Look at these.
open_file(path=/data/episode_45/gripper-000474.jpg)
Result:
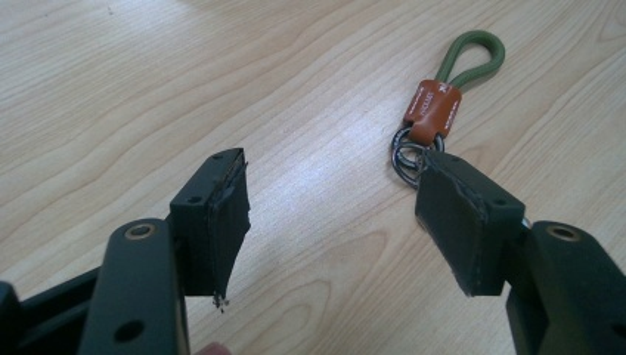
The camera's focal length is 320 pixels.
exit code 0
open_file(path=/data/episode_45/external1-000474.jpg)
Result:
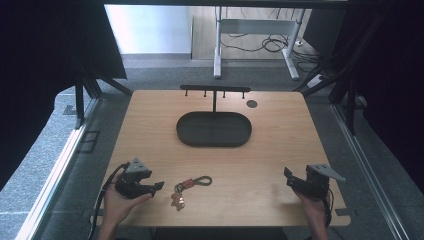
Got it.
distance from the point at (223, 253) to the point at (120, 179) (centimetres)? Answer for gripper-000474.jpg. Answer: 10.8 centimetres.
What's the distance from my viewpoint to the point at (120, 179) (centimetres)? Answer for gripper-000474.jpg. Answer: 16.0 centimetres.
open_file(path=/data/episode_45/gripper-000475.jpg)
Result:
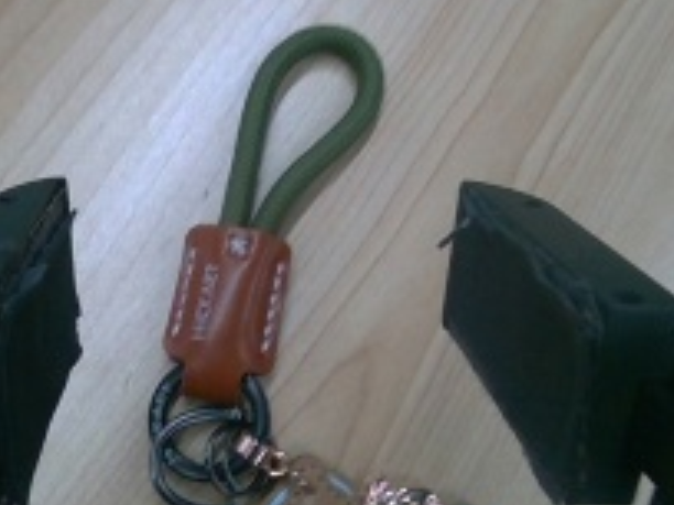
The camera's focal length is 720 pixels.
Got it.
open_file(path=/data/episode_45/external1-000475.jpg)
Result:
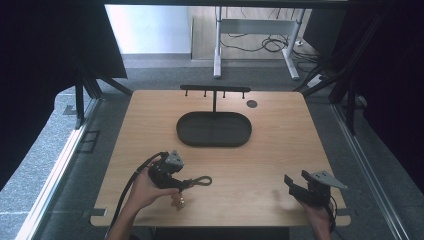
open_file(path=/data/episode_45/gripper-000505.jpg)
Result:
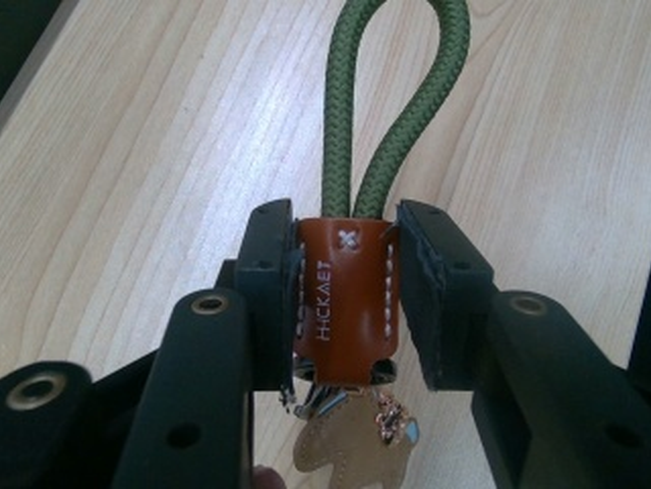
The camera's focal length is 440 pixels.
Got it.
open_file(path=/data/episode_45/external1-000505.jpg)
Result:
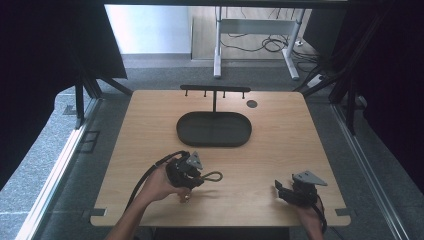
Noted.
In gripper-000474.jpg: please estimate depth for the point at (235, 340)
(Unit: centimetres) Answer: 13.7 centimetres.
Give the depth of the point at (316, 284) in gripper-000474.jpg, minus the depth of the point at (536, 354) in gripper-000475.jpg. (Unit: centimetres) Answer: 5.6 centimetres.
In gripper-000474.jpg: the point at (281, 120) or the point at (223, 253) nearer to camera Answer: The point at (223, 253).
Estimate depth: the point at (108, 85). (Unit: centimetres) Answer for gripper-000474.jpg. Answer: 18.1 centimetres.
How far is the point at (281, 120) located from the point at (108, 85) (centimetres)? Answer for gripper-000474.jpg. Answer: 10.1 centimetres.
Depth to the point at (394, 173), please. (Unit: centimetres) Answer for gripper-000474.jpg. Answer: 17.3 centimetres.
